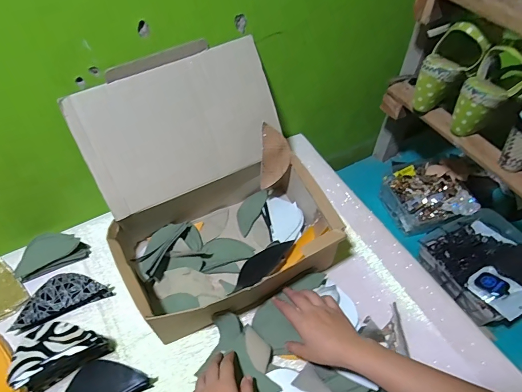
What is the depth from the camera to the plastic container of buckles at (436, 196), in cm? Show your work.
Opposite edges: (380, 193), (463, 162)
Real span across the view ≈ 20.0 cm
Apparent span = sqrt((463 - 380)^2 + (193 - 162)^2) = 89 px
Focal length ≈ 360 px
Depth = focal length * real span / apparent span = 360 * 20.0 / 89 = 80.9 cm
